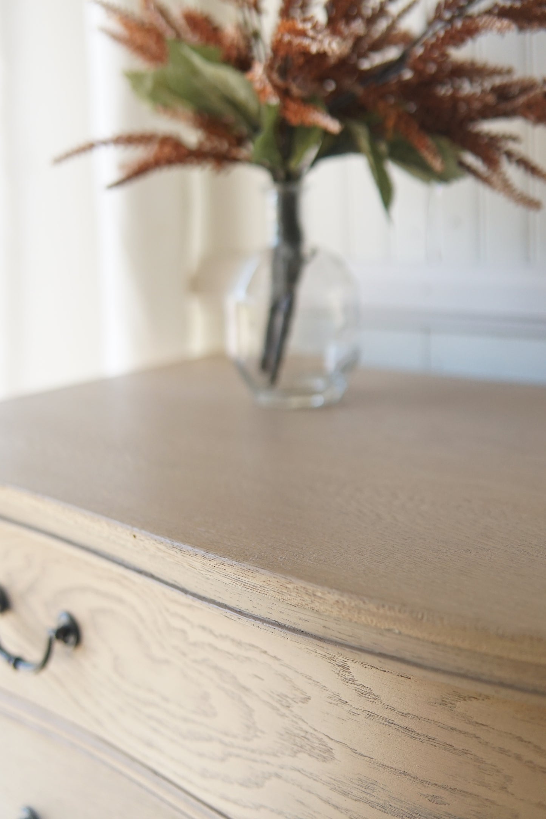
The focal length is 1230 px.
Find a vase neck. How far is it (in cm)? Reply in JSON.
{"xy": [288, 214], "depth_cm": 97.5}
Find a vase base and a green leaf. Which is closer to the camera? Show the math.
Vase base: pixel (301, 394), depth ≈ 101.2 cm
Green leaf: pixel (214, 81), depth ≈ 91.0 cm
Depths: 91.0 < 101.2
Closer to the camera: green leaf
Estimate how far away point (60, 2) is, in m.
1.333
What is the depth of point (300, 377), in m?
1.018
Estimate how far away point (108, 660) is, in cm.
81.6
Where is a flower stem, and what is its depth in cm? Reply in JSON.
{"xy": [283, 278], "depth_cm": 97.9}
